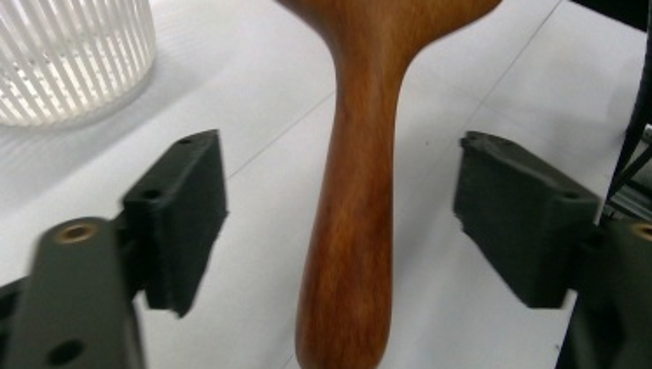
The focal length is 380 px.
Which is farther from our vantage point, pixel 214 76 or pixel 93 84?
pixel 214 76

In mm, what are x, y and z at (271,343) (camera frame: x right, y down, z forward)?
(-26, 75, 177)

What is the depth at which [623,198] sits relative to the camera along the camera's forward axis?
117.6 cm

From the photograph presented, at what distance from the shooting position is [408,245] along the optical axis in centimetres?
22.1

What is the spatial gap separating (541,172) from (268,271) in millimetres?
144

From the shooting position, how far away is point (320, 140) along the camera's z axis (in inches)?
10.08

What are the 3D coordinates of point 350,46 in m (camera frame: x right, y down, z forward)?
(0.007, -0.042, 0.118)

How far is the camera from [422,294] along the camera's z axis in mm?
205

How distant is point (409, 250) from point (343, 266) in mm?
118

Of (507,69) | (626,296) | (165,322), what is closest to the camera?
(626,296)

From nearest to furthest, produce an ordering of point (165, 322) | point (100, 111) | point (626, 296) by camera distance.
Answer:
point (626, 296) → point (165, 322) → point (100, 111)

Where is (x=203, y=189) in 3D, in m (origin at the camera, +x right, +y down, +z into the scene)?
(-0.031, 0.001, 0.095)

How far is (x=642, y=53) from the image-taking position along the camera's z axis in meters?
0.40

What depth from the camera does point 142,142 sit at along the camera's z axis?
0.23 m

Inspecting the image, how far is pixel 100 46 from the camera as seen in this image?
0.21 meters

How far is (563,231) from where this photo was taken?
8.0 centimetres

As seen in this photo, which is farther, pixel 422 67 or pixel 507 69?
pixel 507 69

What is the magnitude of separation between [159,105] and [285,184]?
0.332 feet

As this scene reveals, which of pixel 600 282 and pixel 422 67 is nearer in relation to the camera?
pixel 600 282

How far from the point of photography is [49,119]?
0.705 feet

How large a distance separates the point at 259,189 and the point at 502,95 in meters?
0.22

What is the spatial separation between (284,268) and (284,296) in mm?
15

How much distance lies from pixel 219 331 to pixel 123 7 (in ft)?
0.60
